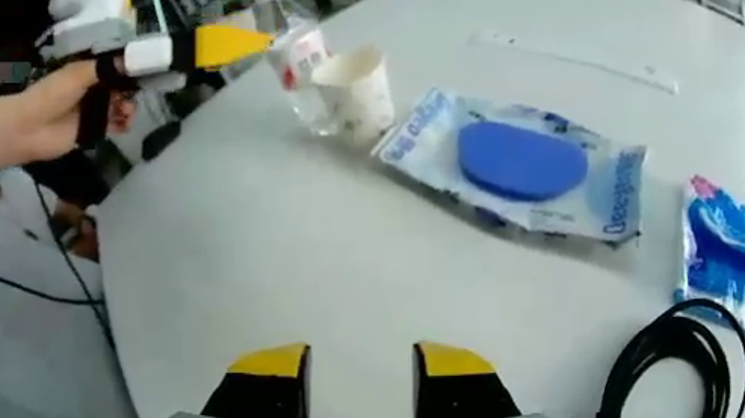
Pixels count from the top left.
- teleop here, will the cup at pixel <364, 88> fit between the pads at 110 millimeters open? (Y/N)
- Y
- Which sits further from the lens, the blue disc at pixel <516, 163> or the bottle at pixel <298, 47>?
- The bottle
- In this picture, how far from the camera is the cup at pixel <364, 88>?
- Approx. 236 millimeters
